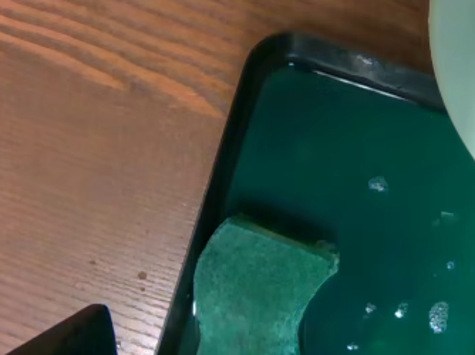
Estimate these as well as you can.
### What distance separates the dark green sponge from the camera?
24.3 centimetres

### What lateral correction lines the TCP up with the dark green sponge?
left by 1.9 centimetres

